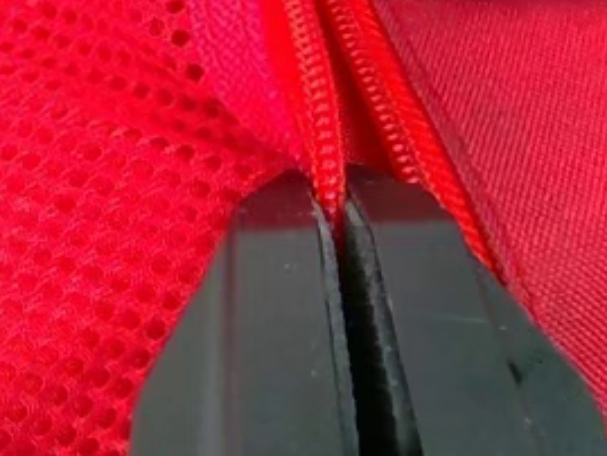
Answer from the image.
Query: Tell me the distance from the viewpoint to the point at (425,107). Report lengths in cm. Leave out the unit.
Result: 11.2
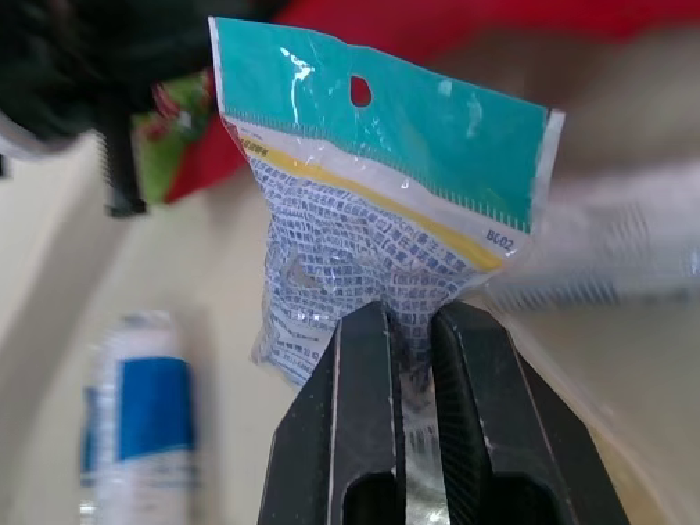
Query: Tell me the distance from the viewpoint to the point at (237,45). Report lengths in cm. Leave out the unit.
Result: 9.6
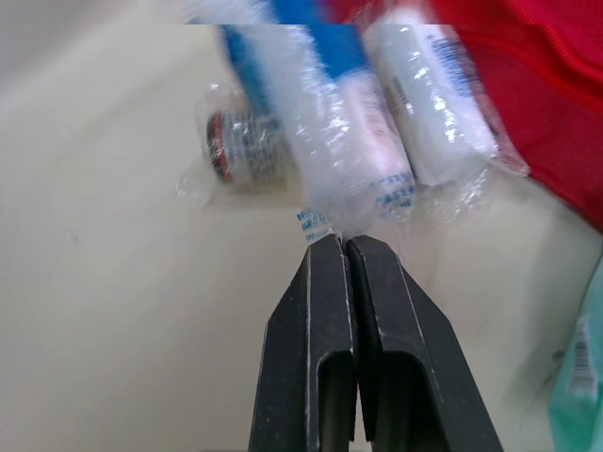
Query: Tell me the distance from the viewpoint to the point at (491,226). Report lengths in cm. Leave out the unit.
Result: 11.5
